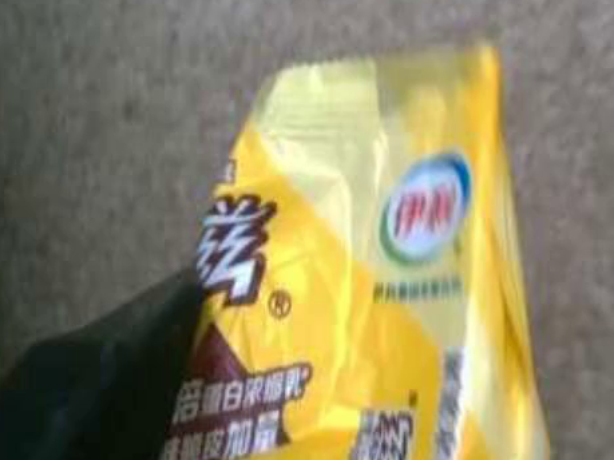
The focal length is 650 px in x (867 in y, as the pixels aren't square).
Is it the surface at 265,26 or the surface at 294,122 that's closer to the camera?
surface at 294,122

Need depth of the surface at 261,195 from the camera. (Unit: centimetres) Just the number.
12.0

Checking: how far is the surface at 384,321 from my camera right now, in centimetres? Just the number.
10.5

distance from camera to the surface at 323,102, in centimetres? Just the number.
12.4

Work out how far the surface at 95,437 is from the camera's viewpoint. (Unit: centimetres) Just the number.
8.8

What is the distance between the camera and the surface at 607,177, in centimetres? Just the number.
13.8

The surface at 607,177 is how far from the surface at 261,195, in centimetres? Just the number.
7.7

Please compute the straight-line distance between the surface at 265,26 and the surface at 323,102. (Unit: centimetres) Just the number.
4.9

